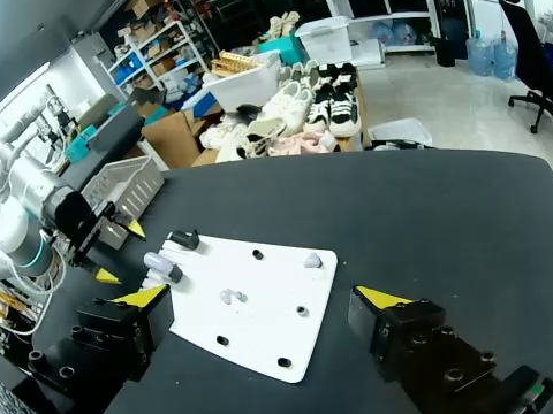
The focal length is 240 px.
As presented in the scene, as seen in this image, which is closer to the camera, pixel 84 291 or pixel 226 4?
pixel 84 291

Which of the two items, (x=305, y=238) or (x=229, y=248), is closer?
(x=305, y=238)

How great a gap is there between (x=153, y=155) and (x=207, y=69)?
233.4 cm

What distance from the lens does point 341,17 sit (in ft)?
3.773

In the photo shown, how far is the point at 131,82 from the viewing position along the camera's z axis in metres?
3.653

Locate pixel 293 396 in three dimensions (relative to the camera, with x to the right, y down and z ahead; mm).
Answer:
(20, 195, 194)

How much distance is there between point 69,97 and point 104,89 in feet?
2.583

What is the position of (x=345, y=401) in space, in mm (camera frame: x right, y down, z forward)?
(70, 190, 173)

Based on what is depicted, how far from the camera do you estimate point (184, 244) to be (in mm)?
361

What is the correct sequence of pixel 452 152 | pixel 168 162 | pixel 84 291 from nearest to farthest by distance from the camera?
1. pixel 452 152
2. pixel 84 291
3. pixel 168 162

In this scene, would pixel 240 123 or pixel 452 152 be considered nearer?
pixel 452 152

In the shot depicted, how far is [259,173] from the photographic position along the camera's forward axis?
1.460 ft

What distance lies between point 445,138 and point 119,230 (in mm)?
1768

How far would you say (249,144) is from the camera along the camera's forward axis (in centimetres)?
83.9

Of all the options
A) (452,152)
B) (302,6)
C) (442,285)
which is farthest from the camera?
(302,6)

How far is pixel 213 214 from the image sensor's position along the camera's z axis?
1.373 ft

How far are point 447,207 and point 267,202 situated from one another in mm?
268

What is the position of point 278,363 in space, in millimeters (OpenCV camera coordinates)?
(4, 162, 213)

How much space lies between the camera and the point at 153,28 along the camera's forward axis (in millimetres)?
2566

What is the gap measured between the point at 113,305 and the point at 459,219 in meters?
0.338

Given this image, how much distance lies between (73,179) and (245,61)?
1.388m

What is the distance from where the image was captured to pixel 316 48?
44.15 inches

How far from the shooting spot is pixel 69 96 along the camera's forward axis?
2.929m
